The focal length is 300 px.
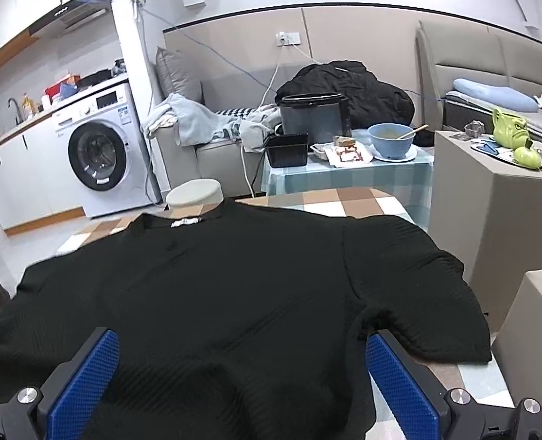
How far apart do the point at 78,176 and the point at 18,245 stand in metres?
1.07

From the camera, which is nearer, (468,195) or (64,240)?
(468,195)

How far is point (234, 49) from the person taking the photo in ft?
7.69

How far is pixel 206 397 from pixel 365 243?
28.6 cm

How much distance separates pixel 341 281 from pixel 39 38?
341.3cm

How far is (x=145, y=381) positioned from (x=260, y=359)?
116 mm

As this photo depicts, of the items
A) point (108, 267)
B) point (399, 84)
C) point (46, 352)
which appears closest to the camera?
point (46, 352)

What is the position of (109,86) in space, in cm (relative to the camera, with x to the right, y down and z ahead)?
(-112.0, -99.6, 175.4)

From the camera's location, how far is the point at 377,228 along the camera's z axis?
0.43 m

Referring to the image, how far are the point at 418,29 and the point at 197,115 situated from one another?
255.9cm

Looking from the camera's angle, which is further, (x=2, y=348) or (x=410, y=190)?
(x=410, y=190)

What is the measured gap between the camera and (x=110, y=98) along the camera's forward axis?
176.4 cm

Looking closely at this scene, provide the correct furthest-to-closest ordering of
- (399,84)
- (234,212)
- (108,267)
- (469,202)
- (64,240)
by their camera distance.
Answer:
(399,84) > (64,240) > (469,202) > (234,212) > (108,267)

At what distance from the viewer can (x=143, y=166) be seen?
199.3 centimetres

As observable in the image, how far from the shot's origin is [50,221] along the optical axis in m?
2.30

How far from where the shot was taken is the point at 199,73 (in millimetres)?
2321

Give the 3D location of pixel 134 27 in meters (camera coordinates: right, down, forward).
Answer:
(-0.875, -1.350, 1.564)

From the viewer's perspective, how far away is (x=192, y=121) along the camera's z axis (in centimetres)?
163.9

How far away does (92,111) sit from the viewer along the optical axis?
1789mm

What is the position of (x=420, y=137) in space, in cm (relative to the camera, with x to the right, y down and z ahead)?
(97.7, -55.1, 171.8)

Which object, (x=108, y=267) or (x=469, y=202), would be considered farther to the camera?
(x=469, y=202)

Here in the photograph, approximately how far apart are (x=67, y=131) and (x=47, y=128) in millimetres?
325

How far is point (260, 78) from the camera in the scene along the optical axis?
2402mm
